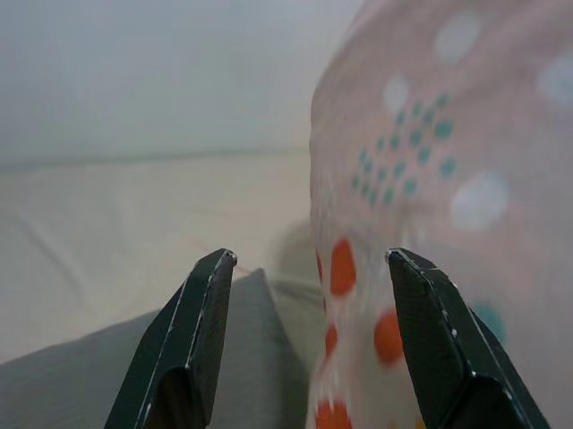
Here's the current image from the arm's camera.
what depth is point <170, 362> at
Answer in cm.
6.8 cm

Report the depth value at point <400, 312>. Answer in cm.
10.2 cm

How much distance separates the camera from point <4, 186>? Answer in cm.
86.7 cm

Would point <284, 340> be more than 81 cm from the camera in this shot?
No

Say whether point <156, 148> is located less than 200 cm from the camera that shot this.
Yes

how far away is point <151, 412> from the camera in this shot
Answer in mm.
61 mm

